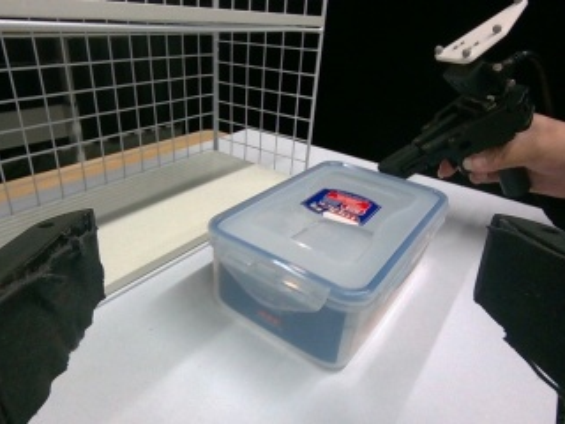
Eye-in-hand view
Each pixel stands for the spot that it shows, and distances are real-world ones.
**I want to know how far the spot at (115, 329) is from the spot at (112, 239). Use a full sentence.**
As the crow flies, the spot at (115, 329) to the spot at (112, 239) is 9.9 cm.

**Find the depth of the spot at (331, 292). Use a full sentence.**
Along the camera's viewing axis, the spot at (331, 292) is 22.0 cm out.

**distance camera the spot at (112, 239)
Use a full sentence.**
The z-distance from the camera to the spot at (112, 239) is 32.9 cm.

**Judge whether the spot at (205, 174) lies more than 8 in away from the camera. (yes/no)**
Yes.

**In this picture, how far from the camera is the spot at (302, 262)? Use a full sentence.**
The z-distance from the camera to the spot at (302, 262) is 23.9 cm.

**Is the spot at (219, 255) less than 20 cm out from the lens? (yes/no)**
No.

